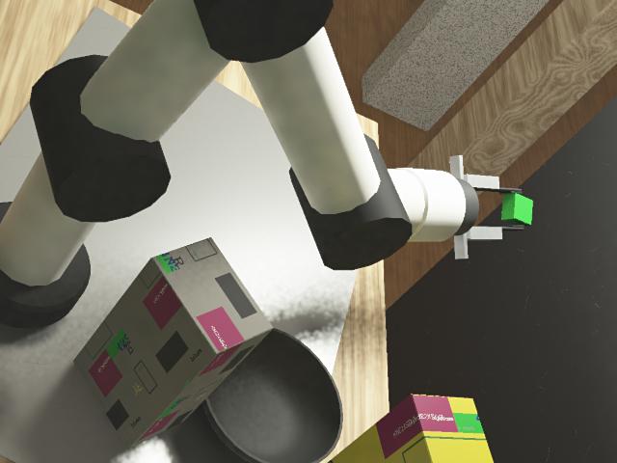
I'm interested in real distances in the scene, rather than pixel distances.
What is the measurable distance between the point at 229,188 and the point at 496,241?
487mm

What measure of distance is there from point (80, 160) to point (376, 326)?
19.46 inches

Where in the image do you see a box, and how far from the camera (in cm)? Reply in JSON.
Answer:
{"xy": [171, 340], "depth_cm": 86.5}

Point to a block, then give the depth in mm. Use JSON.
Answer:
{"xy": [517, 209], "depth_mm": 1211}

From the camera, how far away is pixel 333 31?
10.643 ft

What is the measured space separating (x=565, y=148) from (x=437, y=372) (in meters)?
0.36

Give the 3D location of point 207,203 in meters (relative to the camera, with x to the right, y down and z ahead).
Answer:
(-0.109, -0.031, 1.172)

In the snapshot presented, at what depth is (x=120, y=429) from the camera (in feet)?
3.09

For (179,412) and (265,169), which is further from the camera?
(265,169)

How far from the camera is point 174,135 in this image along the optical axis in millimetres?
1206

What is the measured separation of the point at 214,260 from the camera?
88.9 centimetres

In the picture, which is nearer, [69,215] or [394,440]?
[69,215]

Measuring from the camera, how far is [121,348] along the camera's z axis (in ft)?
2.99

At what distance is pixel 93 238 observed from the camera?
1061 millimetres

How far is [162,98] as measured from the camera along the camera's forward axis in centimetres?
78.8

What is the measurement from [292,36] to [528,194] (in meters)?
0.82

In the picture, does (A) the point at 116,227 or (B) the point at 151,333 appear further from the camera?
(A) the point at 116,227

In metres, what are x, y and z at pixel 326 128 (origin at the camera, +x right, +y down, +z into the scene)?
(0.014, -0.082, 0.870)

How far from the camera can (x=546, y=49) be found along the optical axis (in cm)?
254.4
